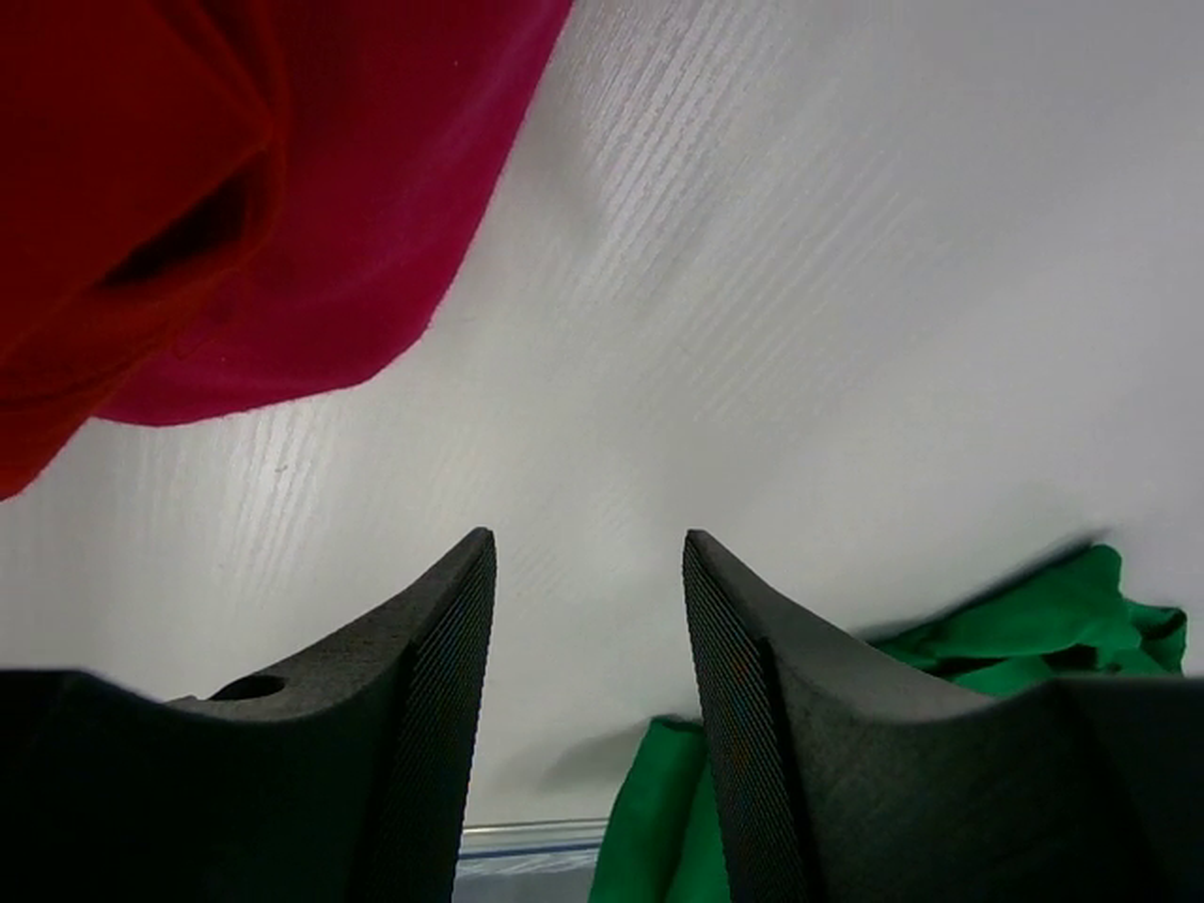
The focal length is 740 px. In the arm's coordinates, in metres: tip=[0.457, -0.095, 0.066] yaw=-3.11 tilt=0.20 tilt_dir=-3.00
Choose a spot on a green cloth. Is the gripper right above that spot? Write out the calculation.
Green cloth: pixel (1063, 621)
Spot straight below the gripper: (546, 371)
Error right in the image ~ 0.215 m
Error up in the image ~ -0.161 m
Image right, in the arm's axes = (cos(yaw), sin(yaw)) = (cos(-3.11), sin(-3.11)) = (-1.000, -0.032)
Image up, in the arm's axes = (-sin(yaw), cos(yaw)) = (0.032, -1.000)
Move = error right * image right + error up * image up = 0.215 * (-1.000, -0.032) + (-0.161) * (0.032, -1.000) = (-0.220, 0.154) m
Target = tip + move = (0.457, -0.095) + (-0.220, 0.154) = (0.237, 0.059) m
Distance to move = sqrt((-0.220)**2 + 0.154**2) = 0.269 m
Lined up (within 0.02 m)? 0.269 >= 0.02, so no
